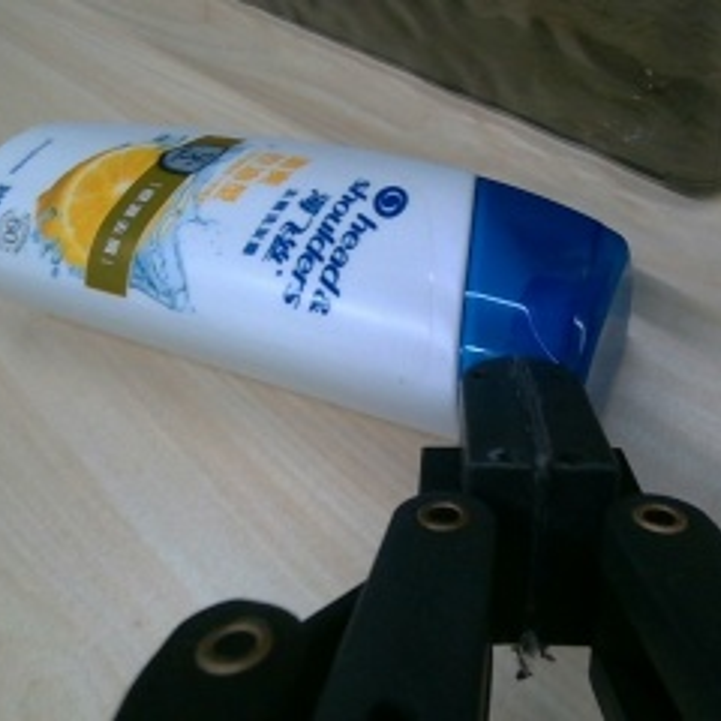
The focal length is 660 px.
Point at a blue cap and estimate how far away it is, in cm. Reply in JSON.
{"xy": [545, 286], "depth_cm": 9.6}
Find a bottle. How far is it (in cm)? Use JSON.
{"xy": [340, 271], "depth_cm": 12.5}
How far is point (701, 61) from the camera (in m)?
0.122
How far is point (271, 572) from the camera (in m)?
0.135
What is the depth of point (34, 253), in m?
0.149
